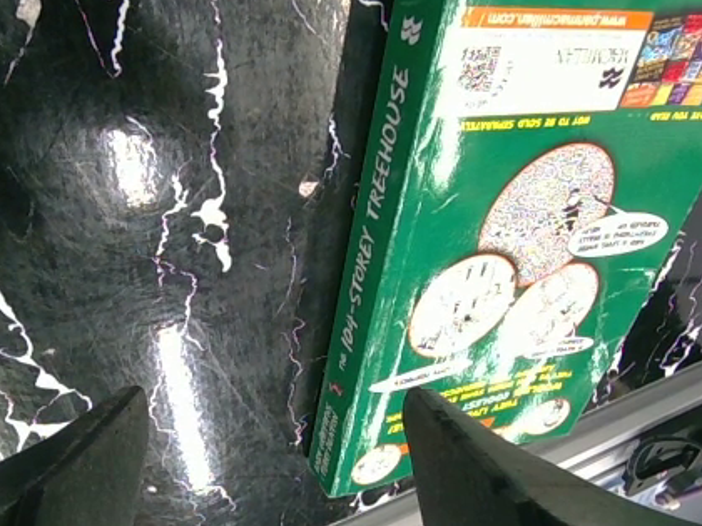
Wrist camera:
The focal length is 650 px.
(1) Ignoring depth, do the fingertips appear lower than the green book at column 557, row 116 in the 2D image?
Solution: Yes.
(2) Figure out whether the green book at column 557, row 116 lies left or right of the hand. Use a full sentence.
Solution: Relative to the end effector, the green book at column 557, row 116 falls on the right.
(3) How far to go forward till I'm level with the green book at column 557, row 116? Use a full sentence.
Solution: The forward offset of the green book at column 557, row 116 from the gripper's fingertips along the gripper's pointing direction is 8.8 centimeters.
